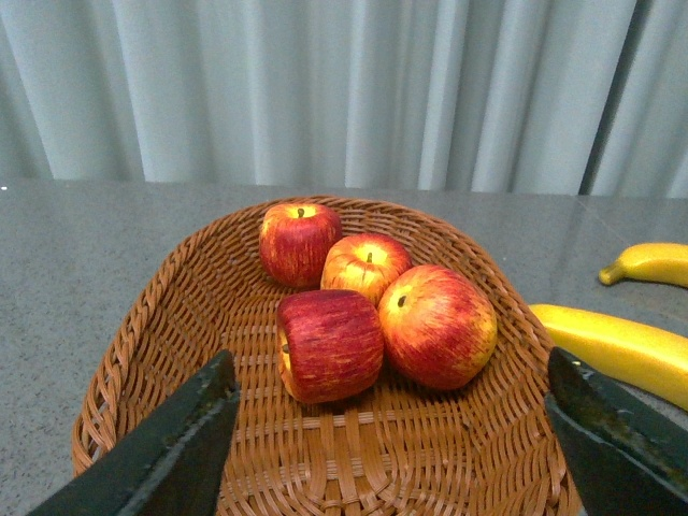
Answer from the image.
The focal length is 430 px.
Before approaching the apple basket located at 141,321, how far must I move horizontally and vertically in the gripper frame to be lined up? 4.9 inches to the left, then 3.2 inches down
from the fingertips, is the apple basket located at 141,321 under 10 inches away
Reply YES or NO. YES
